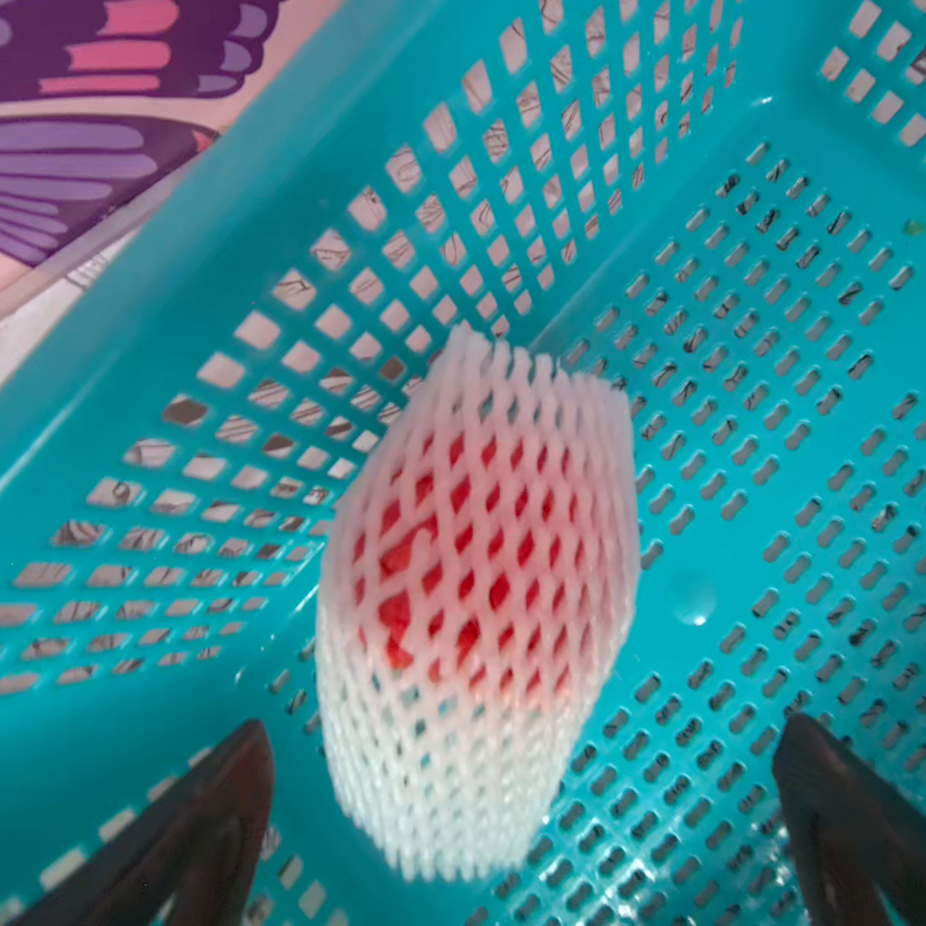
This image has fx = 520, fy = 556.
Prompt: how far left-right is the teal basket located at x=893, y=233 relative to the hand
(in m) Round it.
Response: right by 0.12

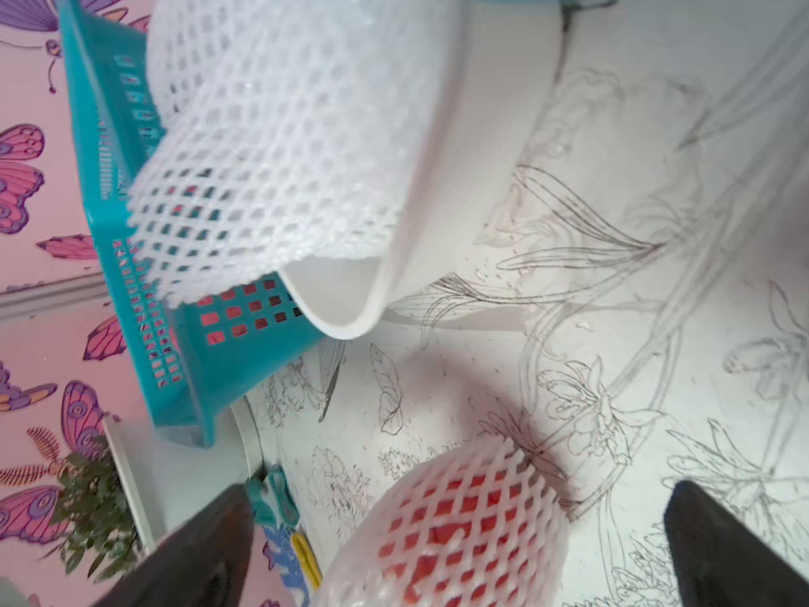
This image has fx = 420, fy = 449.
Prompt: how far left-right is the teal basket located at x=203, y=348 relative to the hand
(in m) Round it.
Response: left by 0.14

